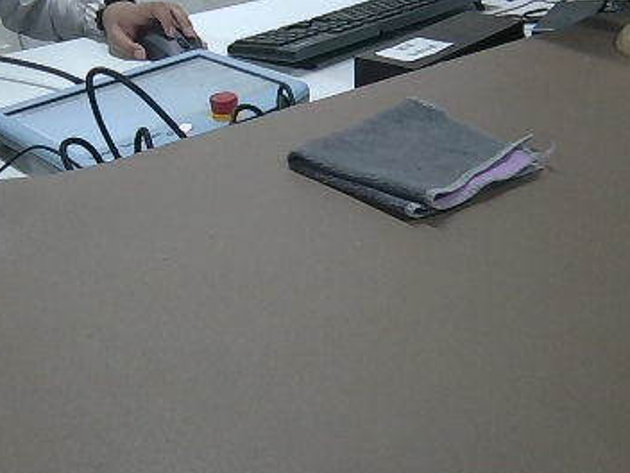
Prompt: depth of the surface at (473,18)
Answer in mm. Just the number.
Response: 1020

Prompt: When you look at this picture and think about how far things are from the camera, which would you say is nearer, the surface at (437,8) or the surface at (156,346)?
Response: surface at (156,346)

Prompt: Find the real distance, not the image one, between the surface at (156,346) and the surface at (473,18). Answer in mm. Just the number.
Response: 759

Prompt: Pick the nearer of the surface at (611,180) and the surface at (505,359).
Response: surface at (505,359)

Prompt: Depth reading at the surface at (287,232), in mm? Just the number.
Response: 479

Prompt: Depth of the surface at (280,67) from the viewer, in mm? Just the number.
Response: 1093

